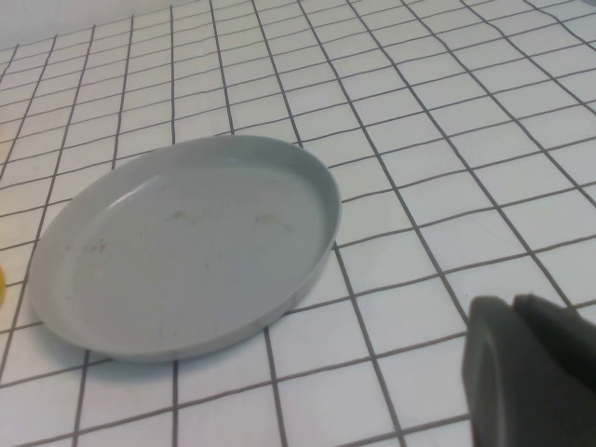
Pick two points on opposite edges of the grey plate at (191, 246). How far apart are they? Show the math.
True span ≈ 18.8 cm
Opposite edges: (36, 310), (337, 190)
Span in the image = √((337 - 36)² + (310 - 190)²) = 324 px
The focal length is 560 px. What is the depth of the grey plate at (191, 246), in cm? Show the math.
Depth = focal length × true span / span in the image = 560 × 18.8 / 324 = 32.5 cm
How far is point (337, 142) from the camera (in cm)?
41.5
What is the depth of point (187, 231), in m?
0.365
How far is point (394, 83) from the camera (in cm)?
46.3
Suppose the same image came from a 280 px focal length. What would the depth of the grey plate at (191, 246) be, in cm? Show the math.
Depth = focal length × true span / span in the image = 280 × 18.8 / 324 = 16.2 cm
